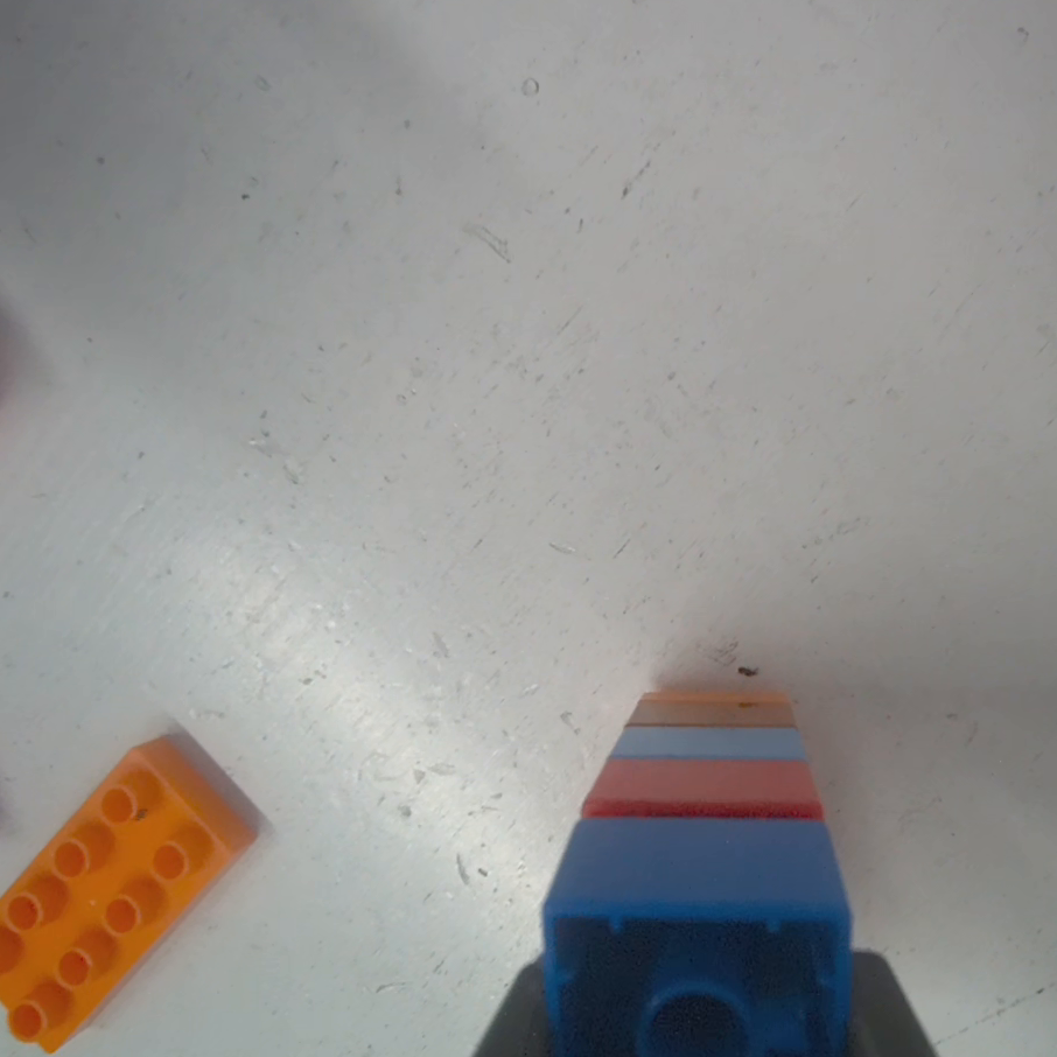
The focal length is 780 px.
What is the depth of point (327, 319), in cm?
17.6
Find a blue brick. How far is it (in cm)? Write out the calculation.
Pixel: (700, 912)
Endpoints: (548, 1006), (848, 1010)
Size in the image = √((848 − 548)² + (1010 − 1006)²) = 300 px
Real size ≈ 3.0 cm
Distance = focal length × real size / size in the image = 780 × 3.0 / 300 = 7.8 cm
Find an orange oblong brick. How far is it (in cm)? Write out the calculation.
Pixel: (155, 834)
Endpoints: (46, 846), (153, 944)
Size in the image = √((153 − 46)² + (944 − 846)²) = 145 px
Real size ≈ 3.0 cm
Distance = focal length × real size / size in the image = 780 × 3.0 / 145 = 16.1 cm
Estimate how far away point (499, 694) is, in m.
0.175
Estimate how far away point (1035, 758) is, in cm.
16.8
